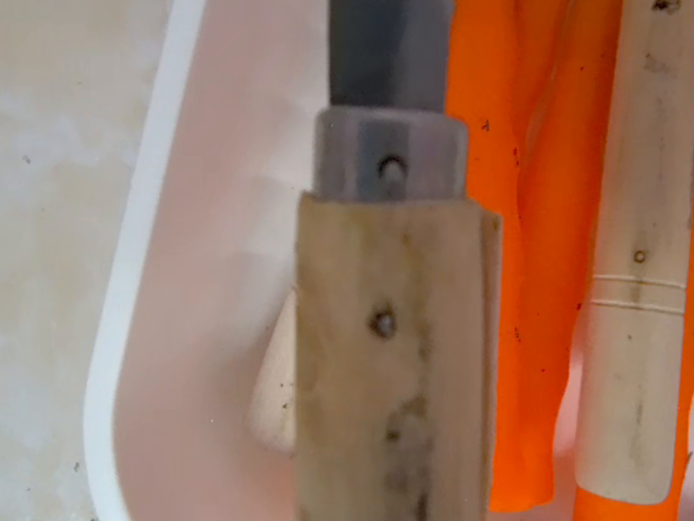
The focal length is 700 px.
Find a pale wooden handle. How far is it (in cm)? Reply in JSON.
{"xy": [634, 320], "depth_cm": 17.3}
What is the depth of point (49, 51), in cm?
23.5
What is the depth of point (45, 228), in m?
0.238
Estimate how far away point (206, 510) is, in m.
0.179
